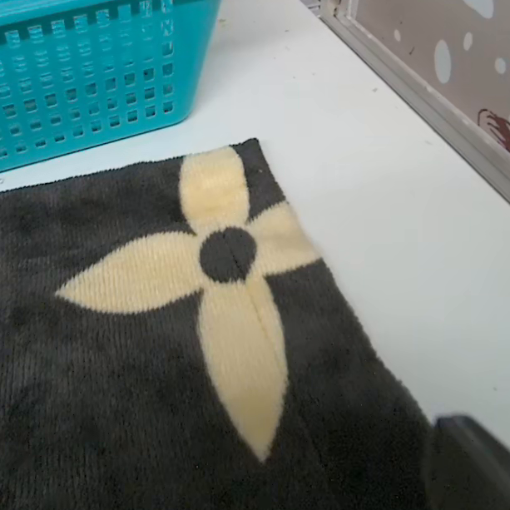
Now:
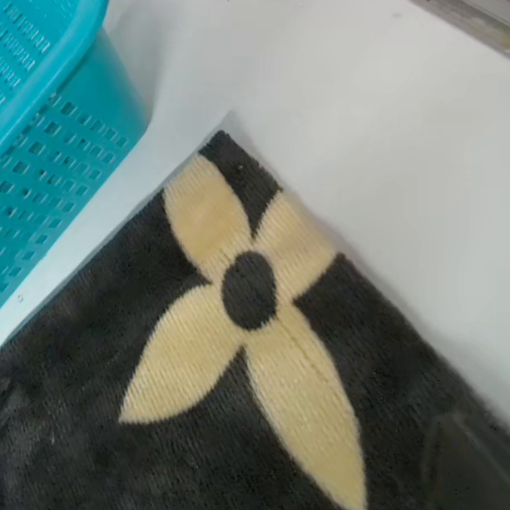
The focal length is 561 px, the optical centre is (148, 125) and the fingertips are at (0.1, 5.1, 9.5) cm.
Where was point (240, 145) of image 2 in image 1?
[264, 158]
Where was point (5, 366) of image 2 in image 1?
out of view
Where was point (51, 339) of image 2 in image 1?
[20, 212]
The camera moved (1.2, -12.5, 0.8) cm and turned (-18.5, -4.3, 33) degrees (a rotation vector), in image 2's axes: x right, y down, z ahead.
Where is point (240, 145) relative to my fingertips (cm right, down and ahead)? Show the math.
Same point in image 1: (264, 158)
Lens distortion: small
With the camera's turn undone = (264, 158) rotated by (18.5, 4.3, -33) degrees = (260, -105)
Shift in y = -105 - 145 = -250 px
Pixels from centre = -105 - 125 = -230 px
Depth = (focal length · move down - pixels from centre · move ahead) / shift = (561 · (-12.5) - (-230) · 0.8) / (-250) = (-7012.5 - (-184)) / (-250) = -6828.5 / (-250) = 27.3 cm
Right of the camera = (x - centre x) · depth / focal length = (240 - 148) · 27.3 / 561 = 4.5 cm
Down from the camera = (y - centre y) · depth / focal length = (145 - 125) · 27.3 / 561 = 1.0 cm
From the fingertips = (right, down, depth) - fingertips = (4.5, 1.0, 27.3) - (0.1, 5.1, 9.5) = (4.4, -4.1, 17.8) cm
Between the fingers? no
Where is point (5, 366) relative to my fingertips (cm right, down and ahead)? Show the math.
Same point in image 1: out of view, so can't triangulate
Depth by eye ≈ 29.2 cm
Right of the camera ≈ -7.4 cm
Down from the camera ≈ 11.7 cm
From the fingertips = (right, down, depth) - fingertips = (-7.4, 11.7, 29.2) - (0.1, 5.1, 9.5) = (-7.5, 6.6, 19.7) cm
Between the fingers? no
